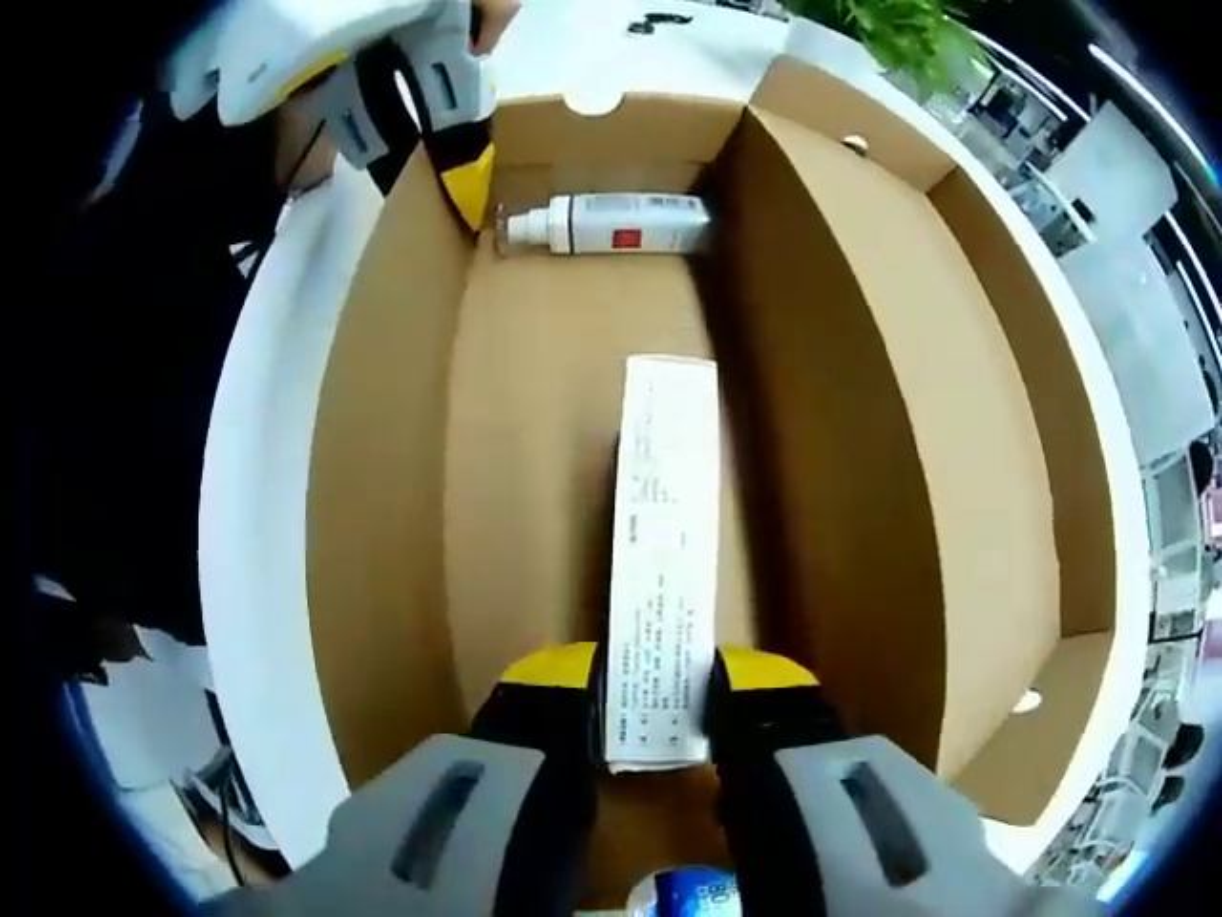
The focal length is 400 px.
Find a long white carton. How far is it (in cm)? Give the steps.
Pixel: (659, 554)
Endpoints: (612, 562), (716, 569)
Size in the image = √((716 - 612)² + (569 - 562)²) = 104 px
True size ≈ 2.8 cm
Depth = focal length × true size / size in the image = 400 × 2.8 / 104 = 10.8 cm
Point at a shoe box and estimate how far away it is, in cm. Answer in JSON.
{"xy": [382, 478], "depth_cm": 11.5}
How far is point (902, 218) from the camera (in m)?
0.146
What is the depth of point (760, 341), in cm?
17.9
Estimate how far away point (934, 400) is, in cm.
10.8
